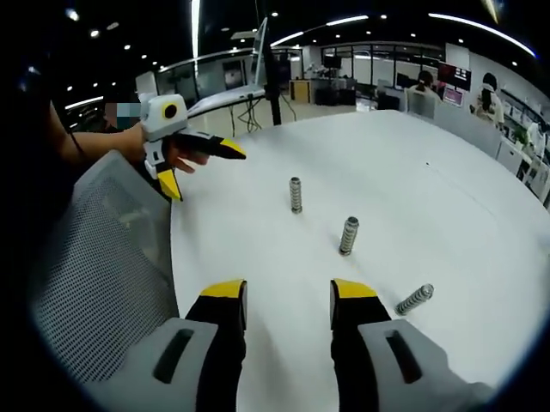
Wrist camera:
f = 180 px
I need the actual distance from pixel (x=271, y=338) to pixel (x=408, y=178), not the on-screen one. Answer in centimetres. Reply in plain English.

The actual distance between pixel (x=271, y=338) and pixel (x=408, y=178) is close to 38 centimetres.

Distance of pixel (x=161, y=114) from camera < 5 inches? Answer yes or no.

no

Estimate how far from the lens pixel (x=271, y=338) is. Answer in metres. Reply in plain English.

Seen from the camera, pixel (x=271, y=338) lies at a depth of 0.14 metres.

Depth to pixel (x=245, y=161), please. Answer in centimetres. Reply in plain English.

Relative to the camera, pixel (x=245, y=161) sits at a depth of 44 centimetres.

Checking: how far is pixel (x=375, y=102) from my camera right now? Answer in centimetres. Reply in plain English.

In camera coordinates, pixel (x=375, y=102) has a depth of 390 centimetres.

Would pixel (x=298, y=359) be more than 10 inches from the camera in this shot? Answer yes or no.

no

